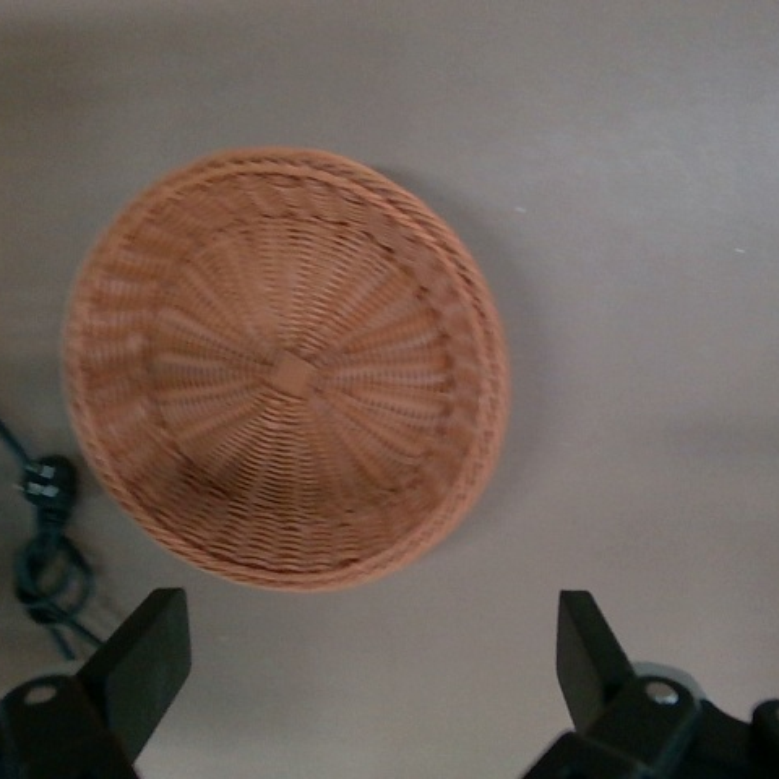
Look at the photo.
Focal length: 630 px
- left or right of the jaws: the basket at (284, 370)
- left
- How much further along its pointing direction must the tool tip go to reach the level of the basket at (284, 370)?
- 293 millimetres
